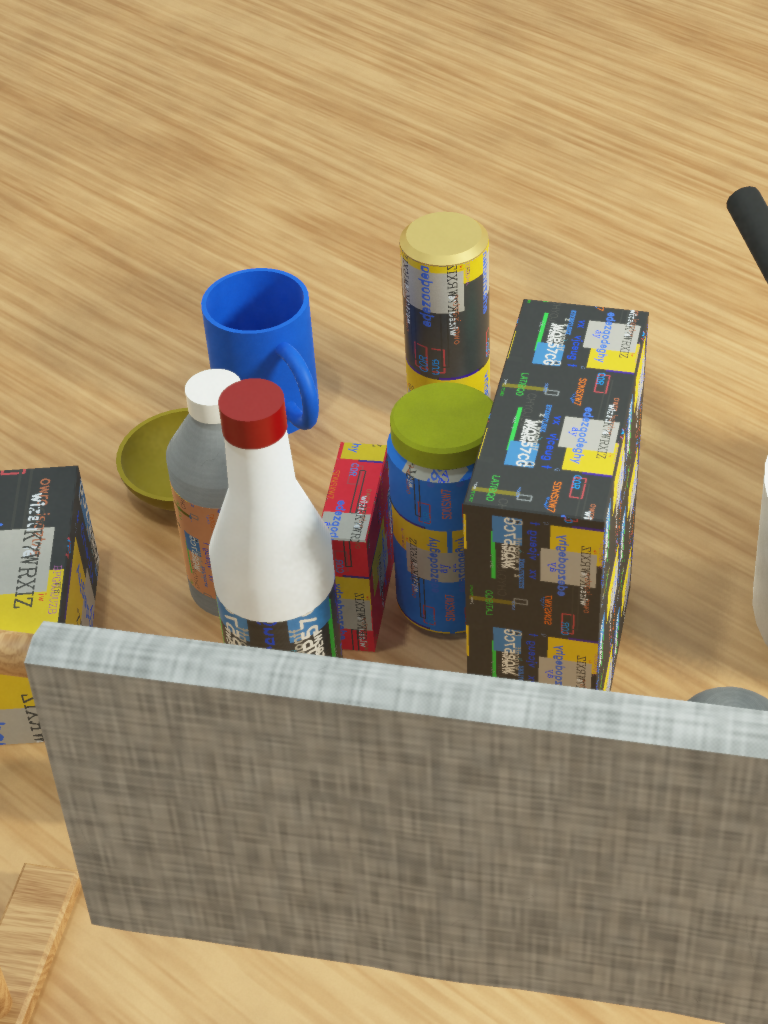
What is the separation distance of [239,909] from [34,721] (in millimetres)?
281

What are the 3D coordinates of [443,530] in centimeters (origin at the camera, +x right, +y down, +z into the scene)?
(3.2, 1.0, 94.3)

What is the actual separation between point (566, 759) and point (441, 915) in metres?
0.110

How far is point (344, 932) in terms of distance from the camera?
70.2cm

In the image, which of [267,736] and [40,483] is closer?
[267,736]

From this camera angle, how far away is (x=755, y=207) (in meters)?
1.081

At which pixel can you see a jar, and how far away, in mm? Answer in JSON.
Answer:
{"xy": [433, 498], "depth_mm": 928}

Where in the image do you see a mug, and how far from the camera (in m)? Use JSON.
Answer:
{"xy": [269, 347], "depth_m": 1.086}

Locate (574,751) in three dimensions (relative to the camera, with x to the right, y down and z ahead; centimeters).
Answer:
(6.4, 8.1, 60.2)

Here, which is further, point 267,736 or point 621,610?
point 621,610

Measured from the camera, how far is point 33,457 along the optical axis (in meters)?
1.133

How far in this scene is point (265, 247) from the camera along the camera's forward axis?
4.219ft

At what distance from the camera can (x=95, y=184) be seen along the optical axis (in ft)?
4.449

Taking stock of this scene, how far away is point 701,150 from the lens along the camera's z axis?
134.9cm

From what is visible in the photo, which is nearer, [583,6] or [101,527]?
[101,527]

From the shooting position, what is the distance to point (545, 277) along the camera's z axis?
124.4 cm

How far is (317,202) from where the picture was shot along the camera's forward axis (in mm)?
1324

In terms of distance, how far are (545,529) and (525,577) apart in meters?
0.034

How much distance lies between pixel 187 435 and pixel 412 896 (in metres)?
0.355
